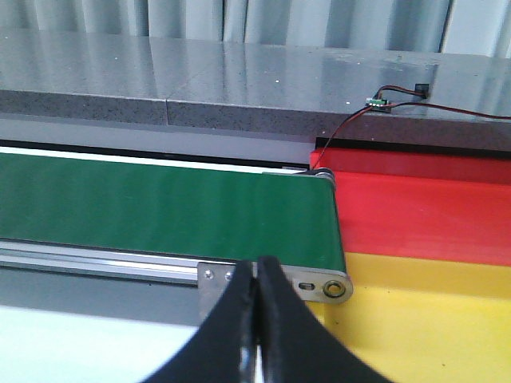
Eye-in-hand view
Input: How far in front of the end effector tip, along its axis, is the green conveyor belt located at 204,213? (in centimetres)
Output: Around 21.9 cm.
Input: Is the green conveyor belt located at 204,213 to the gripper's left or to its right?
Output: Left.
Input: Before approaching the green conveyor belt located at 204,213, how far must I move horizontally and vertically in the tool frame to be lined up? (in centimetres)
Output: 4.7 cm to the left; 7.8 cm down.
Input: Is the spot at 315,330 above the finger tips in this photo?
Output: No.
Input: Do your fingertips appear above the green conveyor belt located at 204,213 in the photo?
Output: No.
